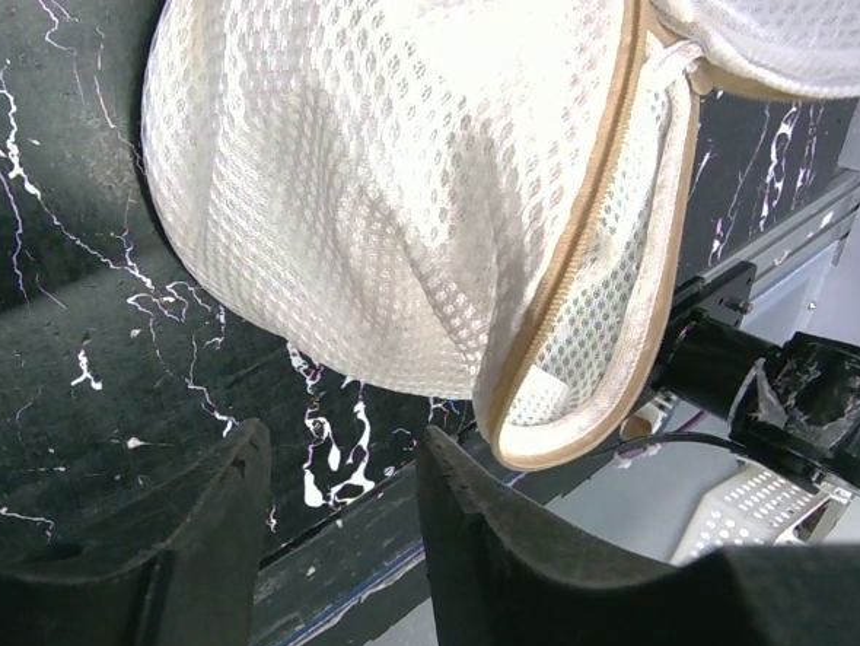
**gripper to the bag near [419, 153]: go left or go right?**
Right

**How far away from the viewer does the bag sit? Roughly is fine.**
13 centimetres

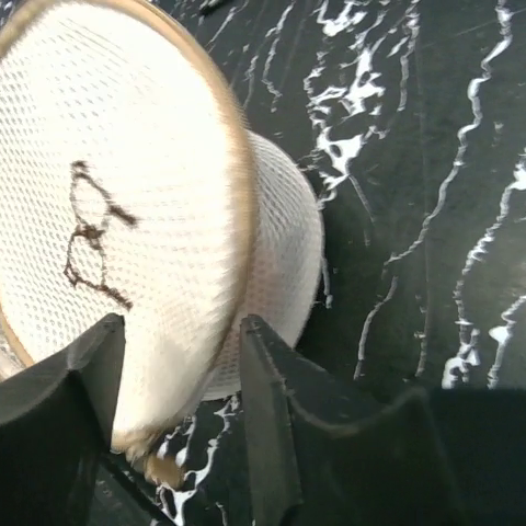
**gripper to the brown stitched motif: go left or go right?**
Left

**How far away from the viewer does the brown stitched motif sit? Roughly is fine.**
18 centimetres

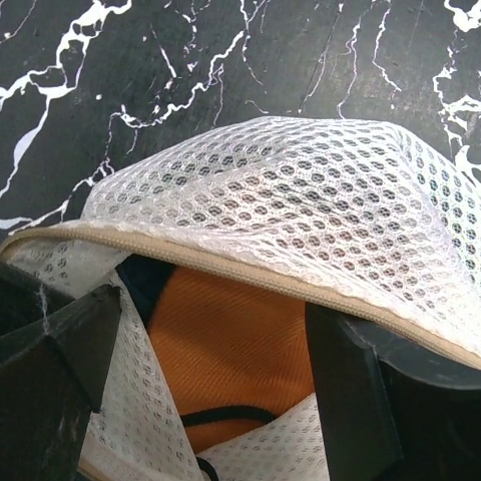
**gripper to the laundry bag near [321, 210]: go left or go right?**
Right

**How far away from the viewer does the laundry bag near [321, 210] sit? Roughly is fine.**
12 centimetres

